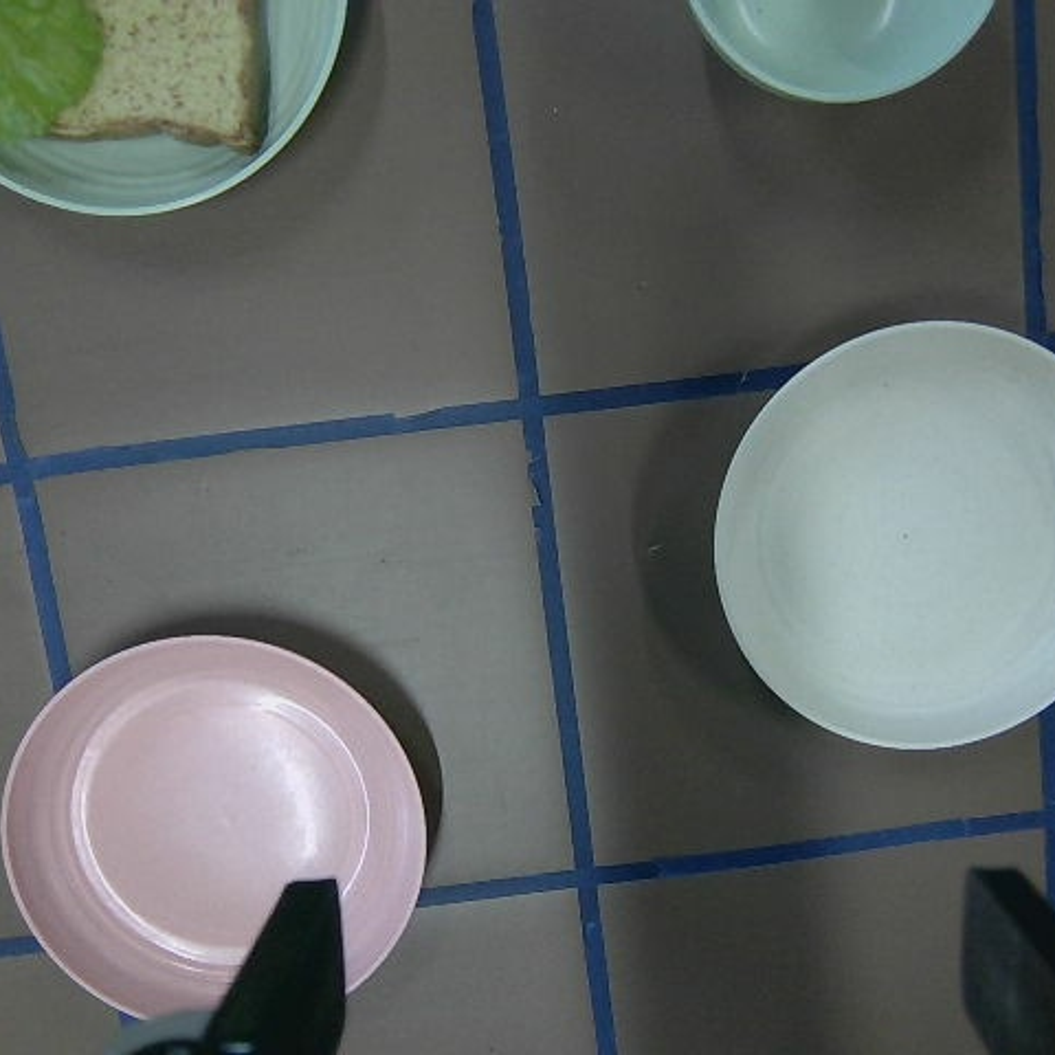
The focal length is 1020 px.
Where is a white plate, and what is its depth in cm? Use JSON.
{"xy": [928, 511], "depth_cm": 49.3}
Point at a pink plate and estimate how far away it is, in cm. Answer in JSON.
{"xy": [205, 770], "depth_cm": 50.5}
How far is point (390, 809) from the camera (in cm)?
50.5
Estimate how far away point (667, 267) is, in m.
0.48
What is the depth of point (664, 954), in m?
0.53
